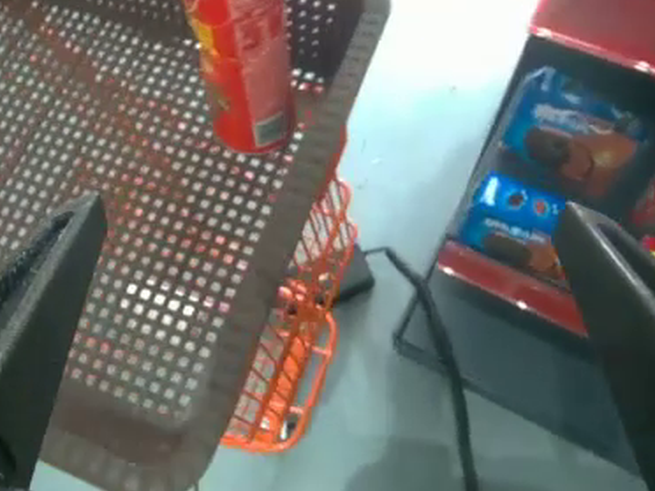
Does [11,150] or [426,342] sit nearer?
[11,150]

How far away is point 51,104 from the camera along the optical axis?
455mm

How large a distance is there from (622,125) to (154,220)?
1.737 feet

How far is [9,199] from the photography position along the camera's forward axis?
0.42 meters

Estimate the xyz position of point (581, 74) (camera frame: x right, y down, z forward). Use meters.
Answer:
(0.290, -0.196, 0.687)

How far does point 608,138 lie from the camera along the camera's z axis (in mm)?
668

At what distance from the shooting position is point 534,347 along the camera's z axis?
1.04 metres

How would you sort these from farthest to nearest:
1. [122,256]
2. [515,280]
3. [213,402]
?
[515,280] → [122,256] → [213,402]

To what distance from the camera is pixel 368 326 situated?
1127 millimetres

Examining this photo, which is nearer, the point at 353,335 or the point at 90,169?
the point at 90,169

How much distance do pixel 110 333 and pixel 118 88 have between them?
202mm

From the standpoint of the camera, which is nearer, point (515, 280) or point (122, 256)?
point (122, 256)

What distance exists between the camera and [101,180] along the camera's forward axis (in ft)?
1.40

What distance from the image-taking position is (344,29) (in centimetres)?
40.3

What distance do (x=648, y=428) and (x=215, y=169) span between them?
36.6 centimetres

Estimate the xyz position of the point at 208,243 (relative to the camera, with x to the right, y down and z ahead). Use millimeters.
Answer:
(-85, -1, 406)

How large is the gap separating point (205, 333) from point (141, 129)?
17.4 cm

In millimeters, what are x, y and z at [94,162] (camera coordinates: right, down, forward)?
(-179, -64, 432)

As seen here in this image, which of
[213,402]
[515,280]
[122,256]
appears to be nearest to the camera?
[213,402]

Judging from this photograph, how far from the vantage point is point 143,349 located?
37.8cm

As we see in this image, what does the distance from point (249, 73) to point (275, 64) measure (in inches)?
0.68

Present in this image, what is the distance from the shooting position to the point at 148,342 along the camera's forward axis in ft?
1.25

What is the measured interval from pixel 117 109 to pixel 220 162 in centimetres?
10.1
